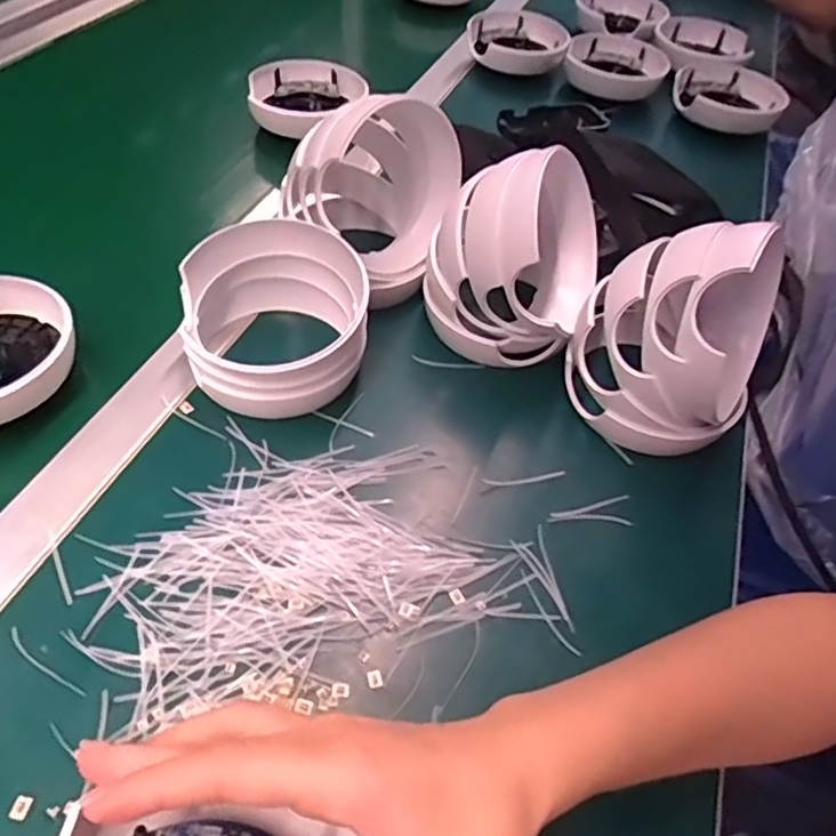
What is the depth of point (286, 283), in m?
0.391
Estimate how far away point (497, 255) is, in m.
0.395
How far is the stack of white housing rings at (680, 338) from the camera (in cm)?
40.5
